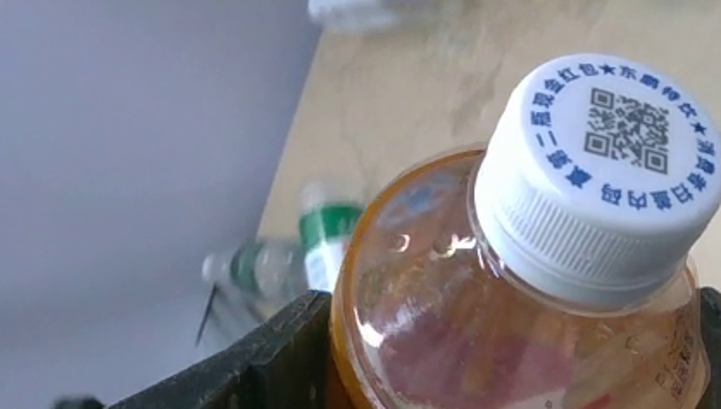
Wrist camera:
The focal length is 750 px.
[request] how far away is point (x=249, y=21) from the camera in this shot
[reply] Approximately 83.1 cm.
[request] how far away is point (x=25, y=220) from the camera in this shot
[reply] Approximately 81.7 cm.
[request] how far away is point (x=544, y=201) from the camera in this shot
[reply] Approximately 9.0 cm.
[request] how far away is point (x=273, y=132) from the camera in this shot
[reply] Approximately 90.0 cm.
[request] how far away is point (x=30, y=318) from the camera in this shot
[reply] Approximately 86.3 cm.
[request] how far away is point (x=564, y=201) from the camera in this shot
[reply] Approximately 8.8 cm.
